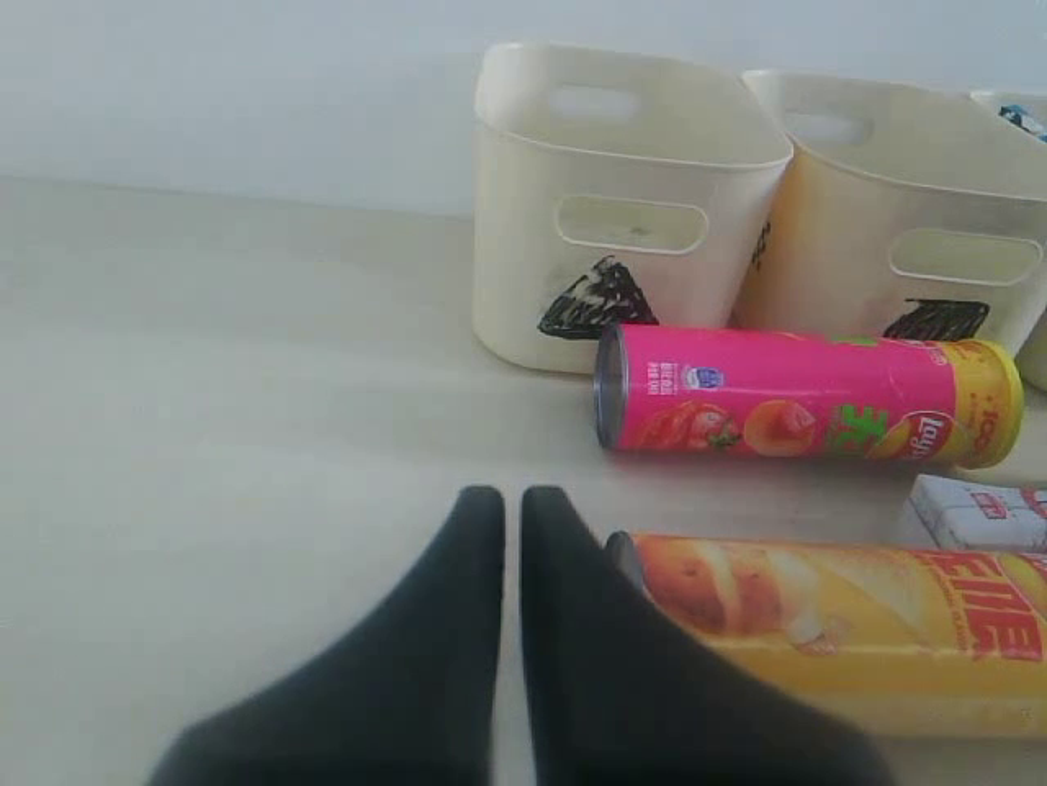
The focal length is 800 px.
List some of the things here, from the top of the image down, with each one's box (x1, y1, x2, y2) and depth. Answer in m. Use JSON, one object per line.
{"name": "cream plastic bin", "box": [473, 44, 792, 373], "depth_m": 0.406}
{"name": "cream plastic bin", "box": [736, 70, 1047, 352], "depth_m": 0.412}
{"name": "cream plastic bin", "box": [970, 90, 1047, 391], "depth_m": 0.509}
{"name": "orange chip canister", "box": [595, 324, 1024, 468], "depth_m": 0.392}
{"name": "white small box", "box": [901, 475, 1047, 552], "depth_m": 0.353}
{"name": "orange chip canister", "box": [607, 532, 1047, 739], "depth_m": 0.273}

